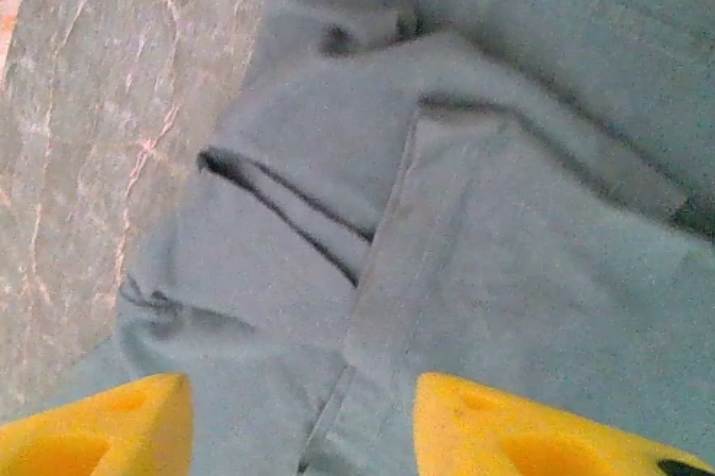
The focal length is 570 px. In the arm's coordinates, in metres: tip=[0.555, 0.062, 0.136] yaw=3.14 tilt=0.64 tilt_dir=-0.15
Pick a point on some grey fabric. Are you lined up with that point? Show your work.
Grey fabric: pixel (479, 168)
Where the gripper would land if lowered vertically: (510, 197)
Gap right in the image: about -0.011 m
Gap up in the image: about 0.007 m
Image right, in the arm's axes = (cos(yaw), sin(yaw)) = (cos(3.14), sin(3.14)) = (-1.000, 0.002)
Image up, in the arm's axes = (-sin(yaw), cos(yaw)) = (-0.002, -1.000)
Move = gap right * image right + gap up * image up = -0.011 * (-1.000, 0.002) + 0.007 * (-0.002, -1.000) = (0.011, -0.007) m
New position = tip + move = (0.555, 0.062) + (0.011, -0.007) = (0.566, 0.055) m
Length of the move = sqrt(0.011^2 + (-0.007)^2) = 0.013 m
Lined up (within 0.02 m)? 0.013 < 0.02, so yes
